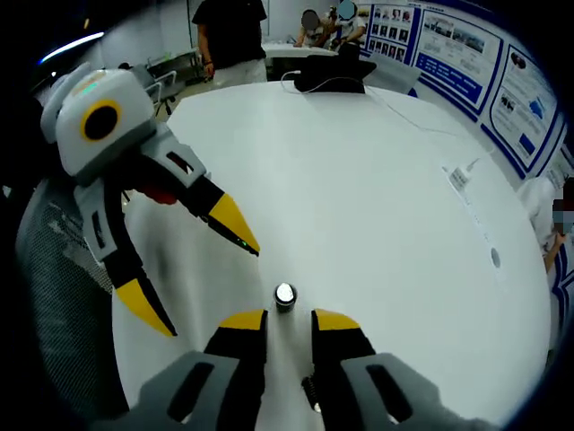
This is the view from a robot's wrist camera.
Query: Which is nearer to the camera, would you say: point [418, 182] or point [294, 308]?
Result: Point [294, 308].
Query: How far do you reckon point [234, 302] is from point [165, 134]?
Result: 159 millimetres.
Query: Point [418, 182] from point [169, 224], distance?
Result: 371 millimetres.
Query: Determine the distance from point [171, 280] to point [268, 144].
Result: 239 millimetres.
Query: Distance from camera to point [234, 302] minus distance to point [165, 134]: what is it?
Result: 43 millimetres.
